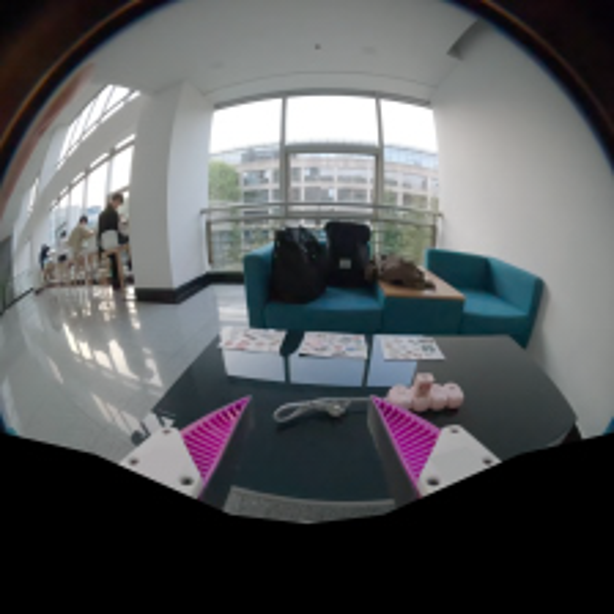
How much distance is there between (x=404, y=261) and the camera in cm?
117.4

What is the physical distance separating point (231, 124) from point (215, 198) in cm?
128.9

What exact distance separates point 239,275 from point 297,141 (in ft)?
7.132

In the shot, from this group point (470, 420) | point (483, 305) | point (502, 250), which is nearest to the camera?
point (470, 420)

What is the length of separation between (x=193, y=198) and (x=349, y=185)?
7.165 ft

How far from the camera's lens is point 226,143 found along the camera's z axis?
2922mm

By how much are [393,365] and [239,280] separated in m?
3.131

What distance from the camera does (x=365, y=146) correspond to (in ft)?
8.962

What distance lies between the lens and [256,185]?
3.134 meters

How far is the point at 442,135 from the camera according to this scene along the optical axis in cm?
214.3

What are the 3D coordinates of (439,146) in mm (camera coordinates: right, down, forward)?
(1819, -2193, 2337)

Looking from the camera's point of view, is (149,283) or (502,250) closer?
(502,250)

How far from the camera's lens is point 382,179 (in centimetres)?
284.7

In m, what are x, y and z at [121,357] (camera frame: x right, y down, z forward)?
(-1.568, 0.434, 1.528)

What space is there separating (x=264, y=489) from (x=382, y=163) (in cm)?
352.6

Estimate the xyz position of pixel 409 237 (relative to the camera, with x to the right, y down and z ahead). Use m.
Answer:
(1.418, -0.960, 3.023)

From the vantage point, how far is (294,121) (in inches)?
107.07

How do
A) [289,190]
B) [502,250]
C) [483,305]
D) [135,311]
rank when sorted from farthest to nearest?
1. [289,190]
2. [135,311]
3. [502,250]
4. [483,305]

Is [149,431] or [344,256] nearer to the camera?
[149,431]

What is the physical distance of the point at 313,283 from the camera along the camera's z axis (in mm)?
1267

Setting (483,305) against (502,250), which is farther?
(502,250)

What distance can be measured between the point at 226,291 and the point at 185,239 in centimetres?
91.6

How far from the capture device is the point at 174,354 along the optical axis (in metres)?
1.653
